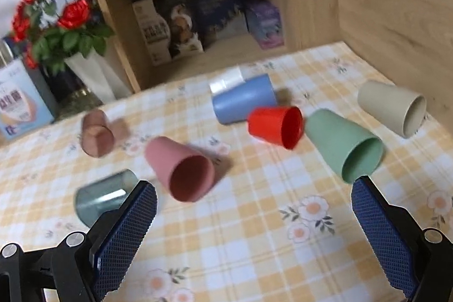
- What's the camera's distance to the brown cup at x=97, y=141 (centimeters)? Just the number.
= 44.4
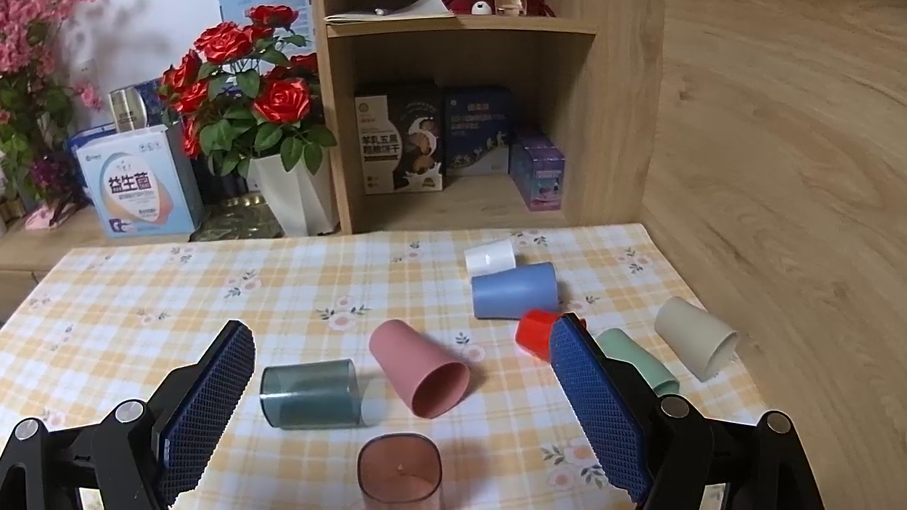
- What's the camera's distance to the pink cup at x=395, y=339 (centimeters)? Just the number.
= 42.0
